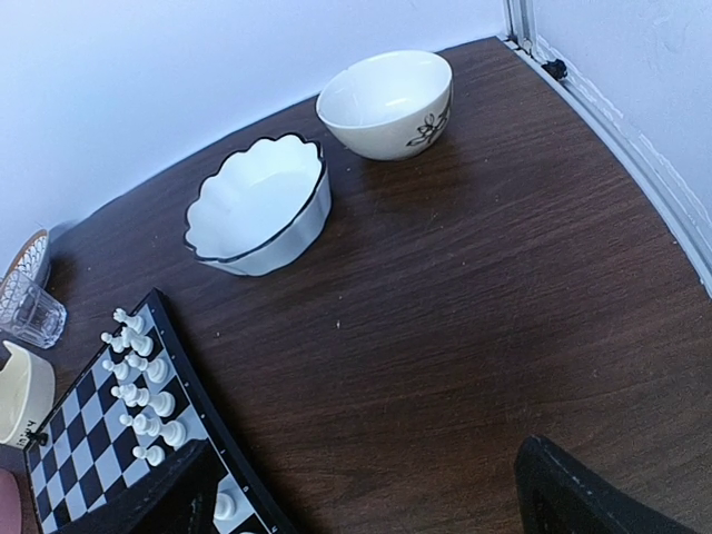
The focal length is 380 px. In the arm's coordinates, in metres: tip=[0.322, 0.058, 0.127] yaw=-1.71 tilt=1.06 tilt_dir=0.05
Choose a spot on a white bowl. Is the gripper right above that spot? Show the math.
White bowl: pixel (386, 106)
Where the gripper would land: (440, 478)
Error right in the picture ≈ -0.004 m
Error up in the picture ≈ 0.308 m
Picture right, in the arm's axes = (cos(yaw), sin(yaw)) = (cos(-1.71), sin(-1.71)) = (-0.139, -0.990)
Picture up, in the arm's axes = (-sin(yaw), cos(yaw)) = (0.990, -0.139)
Move = error right × picture right + error up × picture up = -0.004 × (-0.139, -0.990) + 0.308 × (0.990, -0.139) = (0.305, -0.039) m
New position = tip + move = (0.322, 0.058) + (0.305, -0.039) = (0.627, 0.019) m
Distance to move = √(0.305² + (-0.039)²) = 0.307 m
Lined up (within 0.02 m)? 0.307 ≥ 0.02, so no
